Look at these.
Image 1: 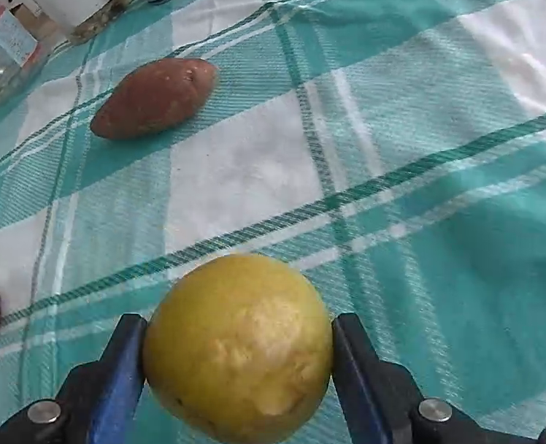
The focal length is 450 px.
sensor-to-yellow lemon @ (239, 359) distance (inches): 4
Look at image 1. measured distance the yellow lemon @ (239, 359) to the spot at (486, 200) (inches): 4
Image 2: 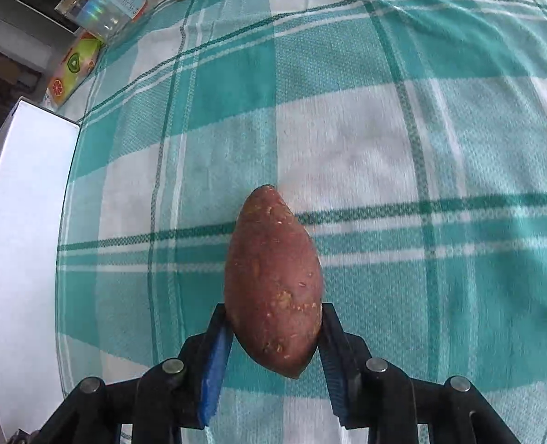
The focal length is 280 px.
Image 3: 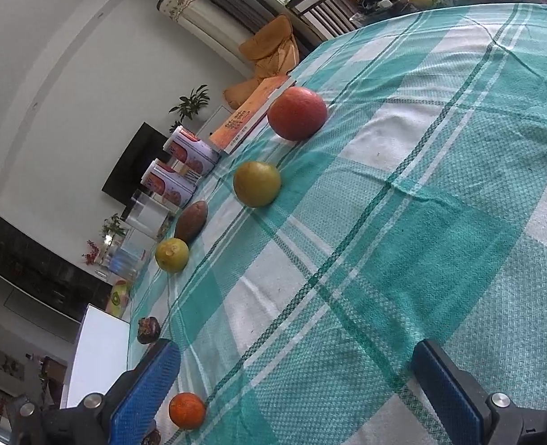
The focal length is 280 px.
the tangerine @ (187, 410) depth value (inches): 7
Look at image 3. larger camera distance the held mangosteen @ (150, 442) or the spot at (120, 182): spot at (120, 182)
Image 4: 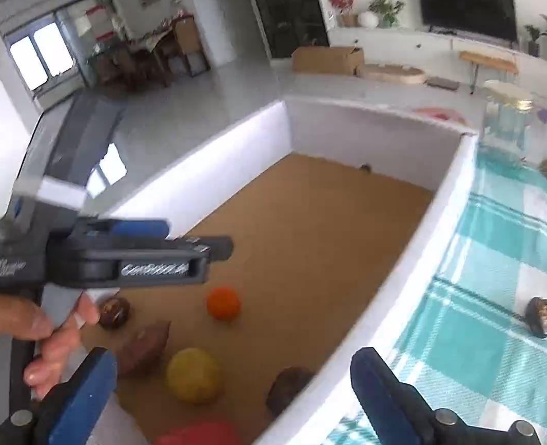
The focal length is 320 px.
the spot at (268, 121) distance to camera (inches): 19
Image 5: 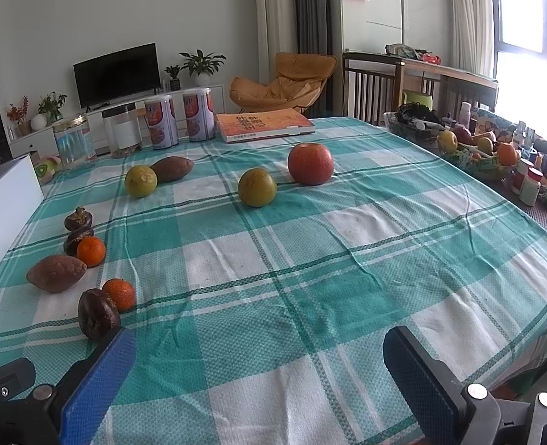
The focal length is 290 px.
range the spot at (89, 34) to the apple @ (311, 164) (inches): 120
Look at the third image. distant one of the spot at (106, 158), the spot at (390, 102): spot at (106, 158)
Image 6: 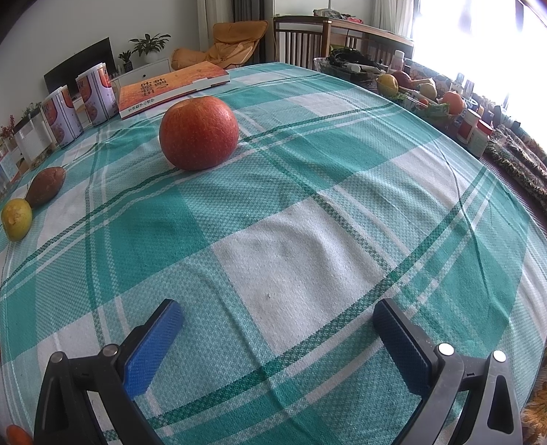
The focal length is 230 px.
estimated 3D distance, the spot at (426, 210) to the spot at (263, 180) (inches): 5
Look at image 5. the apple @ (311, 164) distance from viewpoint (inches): 16
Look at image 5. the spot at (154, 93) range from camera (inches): 102
